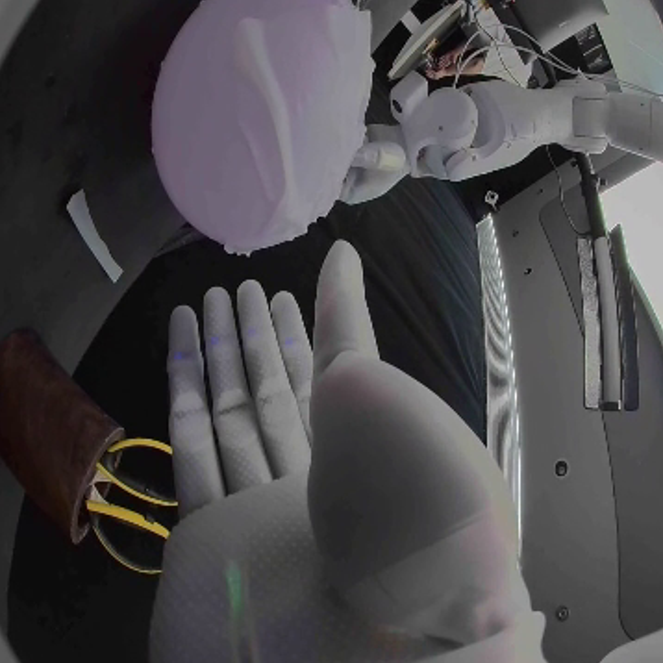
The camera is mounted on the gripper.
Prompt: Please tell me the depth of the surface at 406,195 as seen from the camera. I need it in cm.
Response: approximately 160.8 cm

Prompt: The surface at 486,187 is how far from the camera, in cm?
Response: approximately 238.0 cm

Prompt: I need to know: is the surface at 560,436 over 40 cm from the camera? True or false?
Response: true

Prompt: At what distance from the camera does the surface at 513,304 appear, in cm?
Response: approximately 162.9 cm

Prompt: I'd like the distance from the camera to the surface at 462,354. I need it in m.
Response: approximately 1.378 m

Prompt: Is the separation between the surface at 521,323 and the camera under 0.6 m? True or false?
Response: false

